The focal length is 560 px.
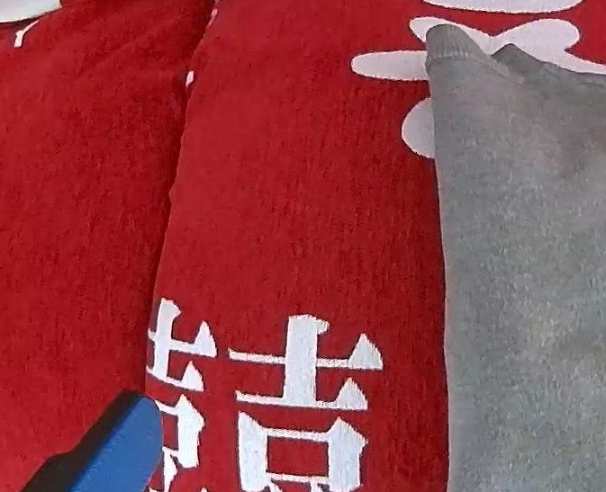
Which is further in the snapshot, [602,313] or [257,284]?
[257,284]

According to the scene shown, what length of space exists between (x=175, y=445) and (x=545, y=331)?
25.5 centimetres

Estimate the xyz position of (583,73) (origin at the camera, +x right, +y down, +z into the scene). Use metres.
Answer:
(0.180, -0.114, 0.317)

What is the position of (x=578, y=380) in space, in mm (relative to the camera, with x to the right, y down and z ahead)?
(141, 71, 257)

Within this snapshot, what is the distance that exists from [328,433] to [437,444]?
6.7 cm

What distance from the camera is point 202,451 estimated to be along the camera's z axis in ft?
1.167

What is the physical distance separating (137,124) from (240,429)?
9.88 inches

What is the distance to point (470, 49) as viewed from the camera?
1.039 ft

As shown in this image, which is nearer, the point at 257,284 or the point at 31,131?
the point at 257,284

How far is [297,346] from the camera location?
0.346 metres

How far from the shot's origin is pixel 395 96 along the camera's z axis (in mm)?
373

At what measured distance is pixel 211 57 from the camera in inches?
17.23

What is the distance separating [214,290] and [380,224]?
0.397 feet

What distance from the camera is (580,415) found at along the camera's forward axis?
25.4 centimetres

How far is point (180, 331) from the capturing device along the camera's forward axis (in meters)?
0.381

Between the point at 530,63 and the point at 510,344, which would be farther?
the point at 530,63

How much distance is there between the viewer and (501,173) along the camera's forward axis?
284 millimetres

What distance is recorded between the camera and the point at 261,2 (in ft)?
1.430

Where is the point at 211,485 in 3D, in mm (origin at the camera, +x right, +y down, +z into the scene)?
(-66, 162, 351)

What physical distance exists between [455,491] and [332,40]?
32.2 cm

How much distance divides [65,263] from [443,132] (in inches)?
11.68

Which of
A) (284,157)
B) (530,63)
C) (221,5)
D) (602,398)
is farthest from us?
(221,5)

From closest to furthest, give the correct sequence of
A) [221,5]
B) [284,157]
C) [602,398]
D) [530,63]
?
[602,398] → [530,63] → [284,157] → [221,5]
